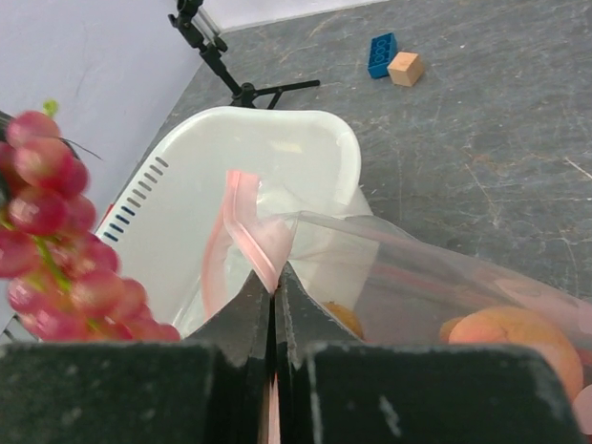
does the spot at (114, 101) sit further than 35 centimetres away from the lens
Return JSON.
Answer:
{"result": true}
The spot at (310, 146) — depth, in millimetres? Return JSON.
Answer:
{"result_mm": 419}
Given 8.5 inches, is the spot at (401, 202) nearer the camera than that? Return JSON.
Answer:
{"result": false}
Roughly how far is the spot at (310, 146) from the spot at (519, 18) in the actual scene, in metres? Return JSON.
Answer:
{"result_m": 0.328}
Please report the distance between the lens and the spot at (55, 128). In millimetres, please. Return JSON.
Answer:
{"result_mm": 146}
